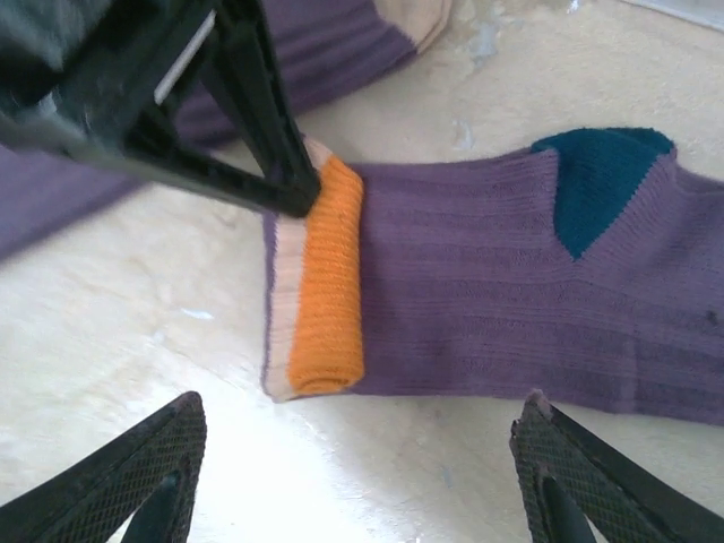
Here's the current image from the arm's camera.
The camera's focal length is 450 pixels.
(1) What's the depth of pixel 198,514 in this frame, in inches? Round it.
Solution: 7 in
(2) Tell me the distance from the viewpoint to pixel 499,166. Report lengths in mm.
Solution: 177 mm
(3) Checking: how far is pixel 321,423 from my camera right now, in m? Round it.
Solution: 0.17 m
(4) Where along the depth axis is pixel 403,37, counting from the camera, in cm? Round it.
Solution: 18 cm
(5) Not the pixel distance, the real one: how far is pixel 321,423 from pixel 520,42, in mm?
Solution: 177 mm
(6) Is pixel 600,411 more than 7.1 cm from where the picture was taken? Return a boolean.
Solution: true
